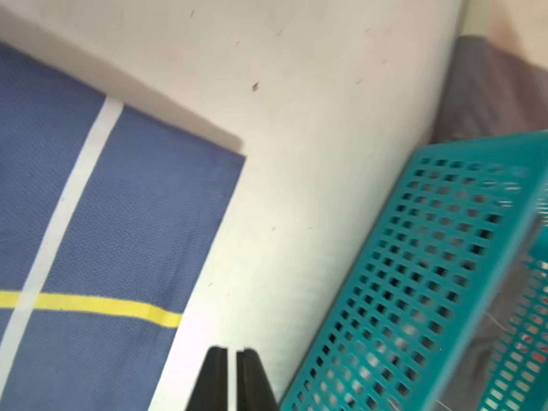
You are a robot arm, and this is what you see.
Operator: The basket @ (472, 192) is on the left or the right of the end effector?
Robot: Right
